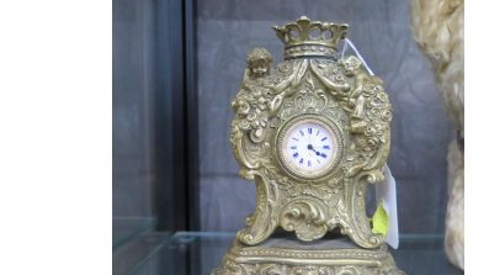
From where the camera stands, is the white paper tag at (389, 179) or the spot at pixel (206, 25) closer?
The white paper tag at (389, 179) is nearer.
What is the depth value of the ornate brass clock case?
Roughly 52.4 centimetres from the viewpoint.
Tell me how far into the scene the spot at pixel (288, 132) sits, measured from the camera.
About 52.0 centimetres.
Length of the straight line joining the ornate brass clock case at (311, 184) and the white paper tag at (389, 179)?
I get 5.5 centimetres.
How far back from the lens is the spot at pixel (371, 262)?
I'd say 51.4 centimetres.
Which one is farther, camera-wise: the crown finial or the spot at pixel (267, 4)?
The spot at pixel (267, 4) is the farther one.
